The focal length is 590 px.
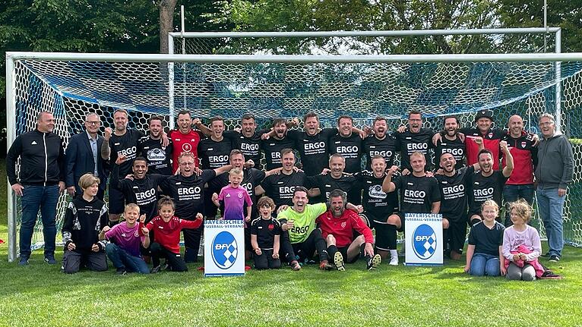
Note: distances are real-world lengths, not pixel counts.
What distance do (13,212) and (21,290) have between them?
1.83m

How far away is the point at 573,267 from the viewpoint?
6.58m

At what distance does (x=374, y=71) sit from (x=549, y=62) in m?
2.26

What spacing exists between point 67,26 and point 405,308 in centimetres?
1581

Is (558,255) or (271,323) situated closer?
(271,323)

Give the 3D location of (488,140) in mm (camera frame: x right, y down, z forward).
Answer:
(2595, -299, 7735)

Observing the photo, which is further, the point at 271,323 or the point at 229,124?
the point at 229,124

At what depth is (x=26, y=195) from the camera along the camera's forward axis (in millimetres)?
7031

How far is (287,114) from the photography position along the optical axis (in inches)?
404

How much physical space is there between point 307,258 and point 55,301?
294 cm

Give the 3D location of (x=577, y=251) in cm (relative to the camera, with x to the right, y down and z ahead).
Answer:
(378, 117, 780)

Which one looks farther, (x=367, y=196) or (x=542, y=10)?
(x=542, y=10)

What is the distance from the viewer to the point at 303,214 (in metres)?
7.00

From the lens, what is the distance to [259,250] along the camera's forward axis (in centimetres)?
665

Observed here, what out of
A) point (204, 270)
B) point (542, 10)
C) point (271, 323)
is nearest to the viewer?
point (271, 323)

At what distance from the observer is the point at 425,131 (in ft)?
26.1

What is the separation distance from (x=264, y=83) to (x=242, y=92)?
493 mm

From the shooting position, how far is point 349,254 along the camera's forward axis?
22.8ft

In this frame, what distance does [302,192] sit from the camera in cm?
689

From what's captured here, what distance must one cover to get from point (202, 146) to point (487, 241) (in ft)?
12.2

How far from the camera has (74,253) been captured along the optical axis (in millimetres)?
6566

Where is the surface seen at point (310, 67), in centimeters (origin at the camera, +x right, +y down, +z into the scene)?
(26, -129, 794)

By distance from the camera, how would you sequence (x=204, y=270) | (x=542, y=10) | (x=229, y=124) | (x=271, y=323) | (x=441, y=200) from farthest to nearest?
(x=542, y=10), (x=229, y=124), (x=441, y=200), (x=204, y=270), (x=271, y=323)
